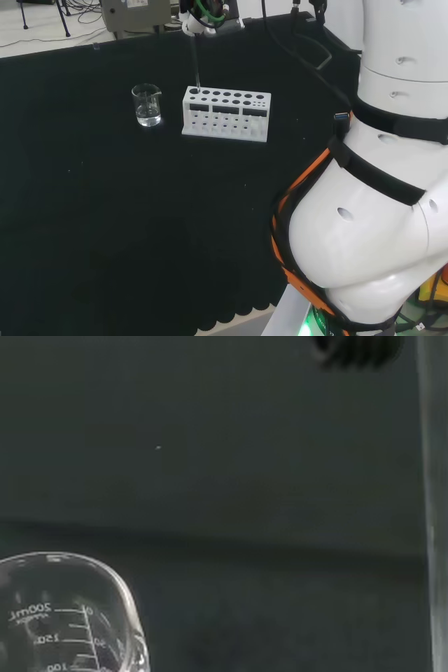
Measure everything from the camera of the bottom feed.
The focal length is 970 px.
### Order the point at [221, 353] and the point at [58, 515] by distance to the camera: which is closest? Answer in JSON.
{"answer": "point at [58, 515]"}

### Find the depth of the point at [404, 563]. Report lengths in inches. Roughly is fine. Answer in JSON.
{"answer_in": 19}

### Need depth of the point at [155, 579] from the camera. Report lengths in inches. Roughly is fine. Answer in JSON.
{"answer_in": 19}

